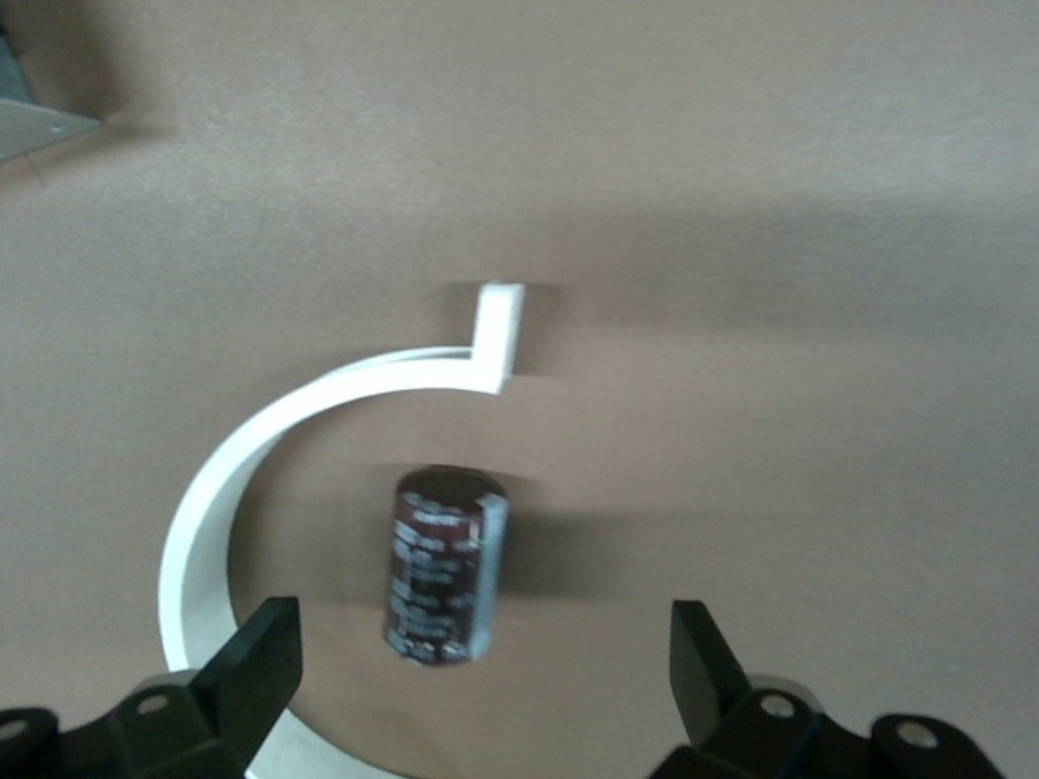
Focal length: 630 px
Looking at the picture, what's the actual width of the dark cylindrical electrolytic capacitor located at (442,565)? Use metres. 0.029 metres
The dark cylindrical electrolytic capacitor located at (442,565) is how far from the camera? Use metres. 0.158 metres
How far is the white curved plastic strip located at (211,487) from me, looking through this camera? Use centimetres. 16.0 centimetres
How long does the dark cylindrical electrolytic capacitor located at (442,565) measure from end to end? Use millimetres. 53 millimetres
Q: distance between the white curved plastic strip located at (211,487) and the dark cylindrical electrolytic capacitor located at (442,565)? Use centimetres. 6.3 centimetres
